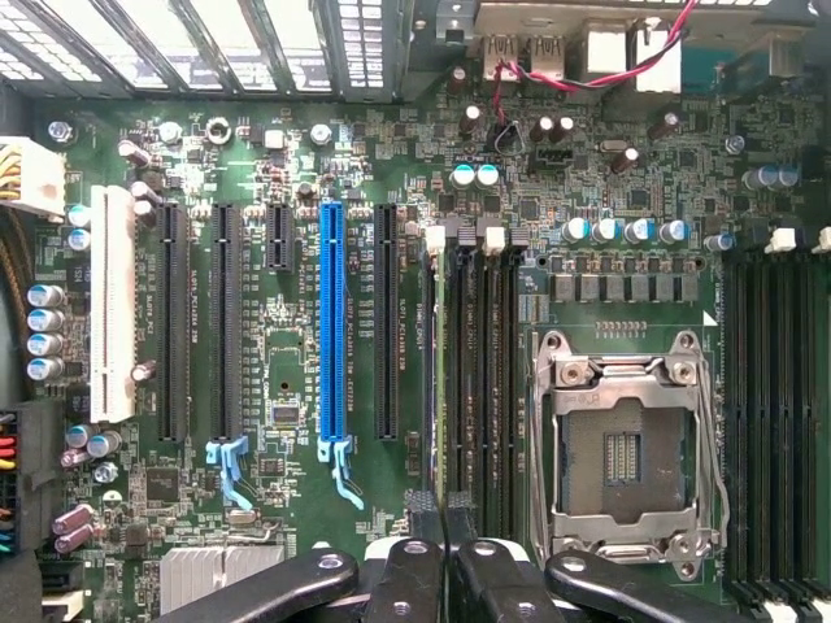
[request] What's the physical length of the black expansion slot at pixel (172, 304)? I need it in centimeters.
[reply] 8.8 cm
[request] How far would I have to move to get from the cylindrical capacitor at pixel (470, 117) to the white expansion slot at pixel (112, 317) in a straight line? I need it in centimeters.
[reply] 15.2 cm
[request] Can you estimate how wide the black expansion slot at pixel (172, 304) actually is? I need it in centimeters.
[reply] 1.3 cm
